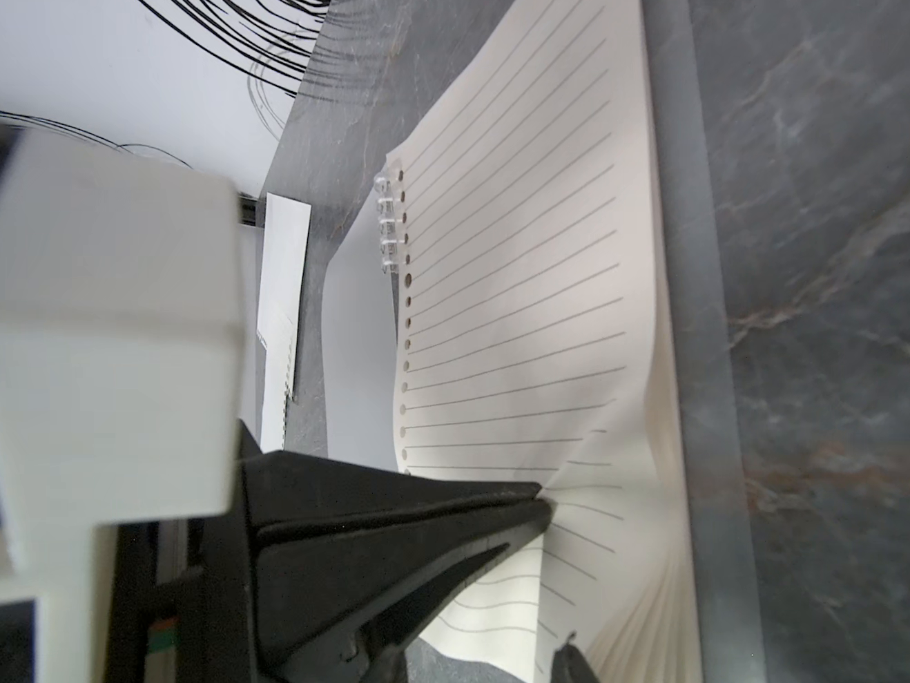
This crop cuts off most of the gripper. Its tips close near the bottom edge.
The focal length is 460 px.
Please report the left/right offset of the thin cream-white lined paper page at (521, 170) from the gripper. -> Right by 1.3cm.
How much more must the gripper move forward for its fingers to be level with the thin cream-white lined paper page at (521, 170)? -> 10.8cm.
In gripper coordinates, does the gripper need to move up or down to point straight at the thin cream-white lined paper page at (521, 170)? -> Up.
